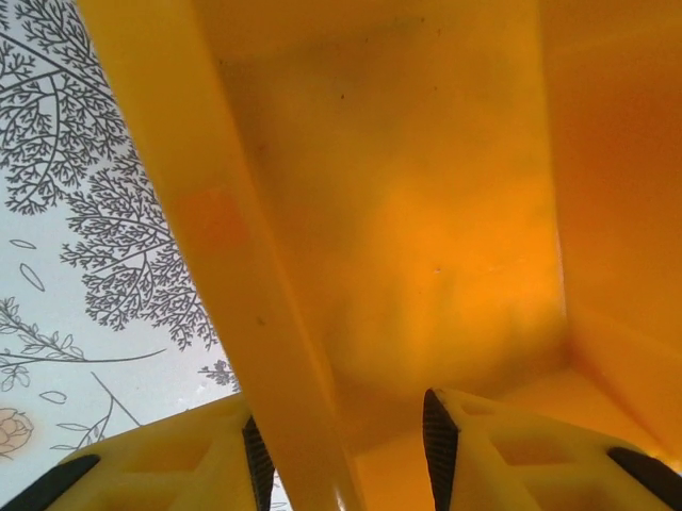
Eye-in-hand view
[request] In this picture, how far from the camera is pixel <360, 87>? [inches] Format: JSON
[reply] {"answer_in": 4.8}
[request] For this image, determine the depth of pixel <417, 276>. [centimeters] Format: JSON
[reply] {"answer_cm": 14.4}
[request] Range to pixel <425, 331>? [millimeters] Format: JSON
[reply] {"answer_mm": 152}
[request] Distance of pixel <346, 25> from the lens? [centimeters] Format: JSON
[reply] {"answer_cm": 11.6}
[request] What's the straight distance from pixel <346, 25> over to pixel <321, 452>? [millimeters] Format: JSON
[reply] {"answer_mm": 109}
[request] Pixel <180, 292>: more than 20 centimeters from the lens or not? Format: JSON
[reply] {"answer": false}
